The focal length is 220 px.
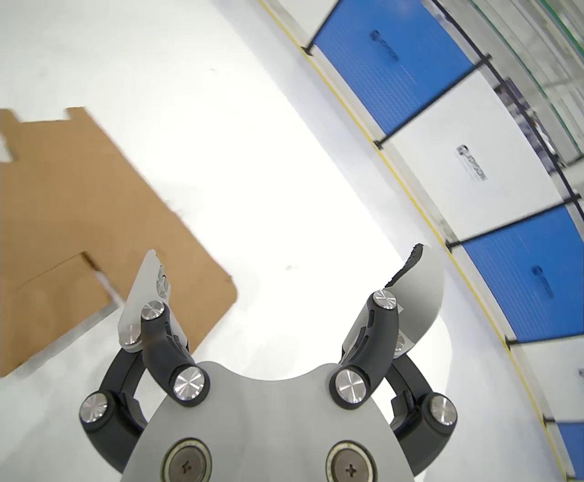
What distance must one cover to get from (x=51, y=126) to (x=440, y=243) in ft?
9.95

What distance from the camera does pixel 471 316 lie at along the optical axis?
85.46 inches

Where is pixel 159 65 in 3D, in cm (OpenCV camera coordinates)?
(-15.8, -22.4, 27.6)

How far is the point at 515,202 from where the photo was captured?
77.70 inches

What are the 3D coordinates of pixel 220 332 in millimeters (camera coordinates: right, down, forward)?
(-54, 85, 194)

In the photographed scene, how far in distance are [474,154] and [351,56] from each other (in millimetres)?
1731

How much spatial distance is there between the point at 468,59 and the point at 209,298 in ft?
9.40

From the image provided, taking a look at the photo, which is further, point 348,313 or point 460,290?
point 460,290

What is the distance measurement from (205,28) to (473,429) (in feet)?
8.88

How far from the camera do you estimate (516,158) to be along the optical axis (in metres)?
1.83

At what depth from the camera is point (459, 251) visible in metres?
2.51

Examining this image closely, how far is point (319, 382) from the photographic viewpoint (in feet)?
0.20

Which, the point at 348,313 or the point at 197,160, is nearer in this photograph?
the point at 197,160

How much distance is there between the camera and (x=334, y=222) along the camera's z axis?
1.125 feet

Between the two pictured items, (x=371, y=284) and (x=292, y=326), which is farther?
(x=371, y=284)

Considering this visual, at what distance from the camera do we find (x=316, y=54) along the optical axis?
2.64 metres

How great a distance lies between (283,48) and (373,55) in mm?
995

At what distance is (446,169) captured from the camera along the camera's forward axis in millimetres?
2269

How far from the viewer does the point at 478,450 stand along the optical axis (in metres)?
1.46

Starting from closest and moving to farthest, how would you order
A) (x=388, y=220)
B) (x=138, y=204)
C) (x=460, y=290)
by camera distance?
(x=138, y=204), (x=388, y=220), (x=460, y=290)

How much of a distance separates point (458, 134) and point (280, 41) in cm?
207.8

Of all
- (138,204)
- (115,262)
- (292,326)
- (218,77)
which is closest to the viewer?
(115,262)

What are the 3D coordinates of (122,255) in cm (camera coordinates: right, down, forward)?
(-12.8, 1.5, 17.6)
